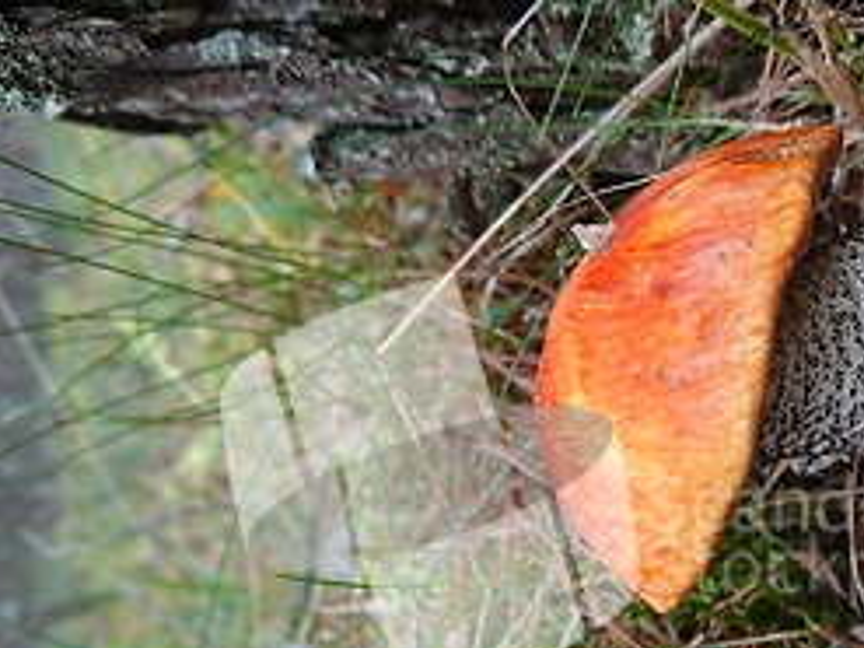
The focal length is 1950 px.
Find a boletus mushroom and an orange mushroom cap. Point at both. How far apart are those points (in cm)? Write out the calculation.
Boletus mushroom: pixel (858, 352), depth ~ 37.6 cm
Orange mushroom cap: pixel (676, 355), depth ~ 34.5 cm
Gap across the image ~ 3.6 cm
Depth gap = 37.6 - 34.5 = 3.1 cm
Distance = sqrt(gap across the image**2 + depth gap**2) = sqrt(3.6**2 + 3.1**2) = 4.8 cm
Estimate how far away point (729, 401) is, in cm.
34.4
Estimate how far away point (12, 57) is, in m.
0.396
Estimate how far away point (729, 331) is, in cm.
34.5
